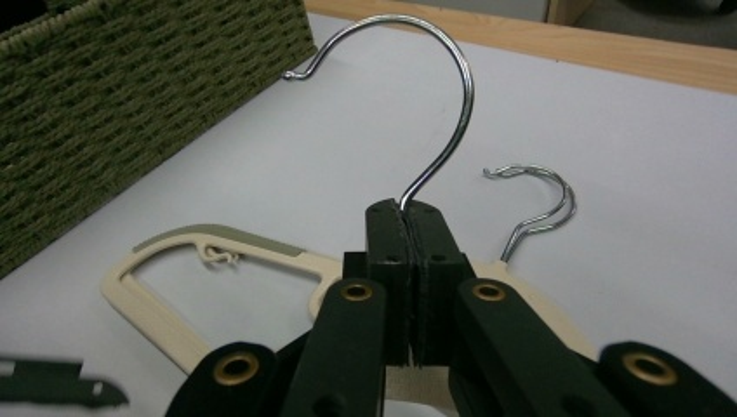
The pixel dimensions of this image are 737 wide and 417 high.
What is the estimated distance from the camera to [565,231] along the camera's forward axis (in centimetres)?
20.9

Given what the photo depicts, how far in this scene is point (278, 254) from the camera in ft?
0.757

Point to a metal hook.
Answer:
(466,101)

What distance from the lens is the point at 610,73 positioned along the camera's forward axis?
287 millimetres

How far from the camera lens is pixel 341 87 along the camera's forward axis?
0.344 meters

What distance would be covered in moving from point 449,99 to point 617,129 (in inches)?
4.71

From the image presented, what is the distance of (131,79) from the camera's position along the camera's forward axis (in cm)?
27.6

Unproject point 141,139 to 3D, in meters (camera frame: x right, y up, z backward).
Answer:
(-0.179, 0.054, -0.298)

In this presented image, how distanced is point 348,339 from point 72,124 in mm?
295

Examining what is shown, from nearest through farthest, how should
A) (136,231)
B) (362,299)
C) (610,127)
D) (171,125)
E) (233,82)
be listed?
1. (362,299)
2. (610,127)
3. (136,231)
4. (171,125)
5. (233,82)

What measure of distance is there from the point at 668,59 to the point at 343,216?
12.09 inches

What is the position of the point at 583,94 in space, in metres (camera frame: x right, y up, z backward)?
(0.159, 0.084, -0.278)

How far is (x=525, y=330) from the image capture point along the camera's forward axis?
6.2cm

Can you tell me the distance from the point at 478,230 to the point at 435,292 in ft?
0.489

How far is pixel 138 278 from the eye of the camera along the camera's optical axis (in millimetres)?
243

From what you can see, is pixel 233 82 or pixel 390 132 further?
pixel 233 82

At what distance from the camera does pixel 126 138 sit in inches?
11.36

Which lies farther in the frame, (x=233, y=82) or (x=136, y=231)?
(x=233, y=82)
